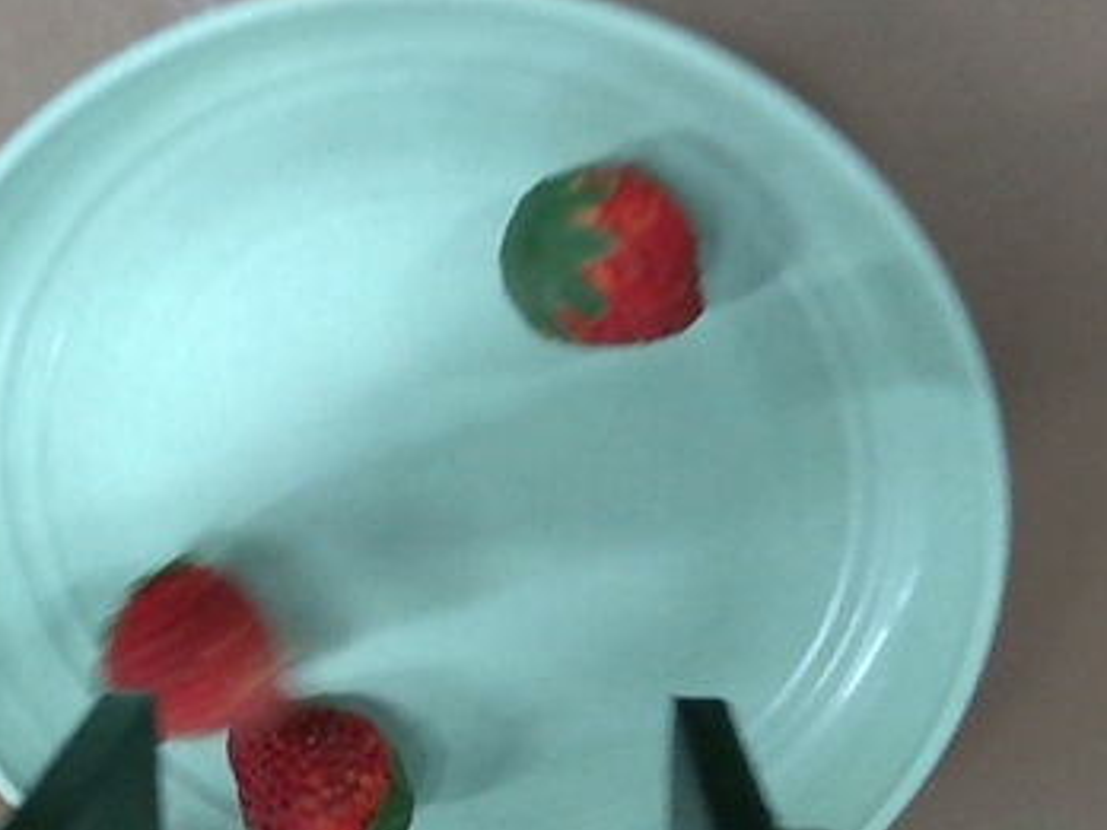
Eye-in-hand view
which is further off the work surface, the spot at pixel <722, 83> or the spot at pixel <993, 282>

the spot at pixel <722, 83>

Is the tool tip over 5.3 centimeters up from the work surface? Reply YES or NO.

YES

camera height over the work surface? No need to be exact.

approximately 22 centimeters

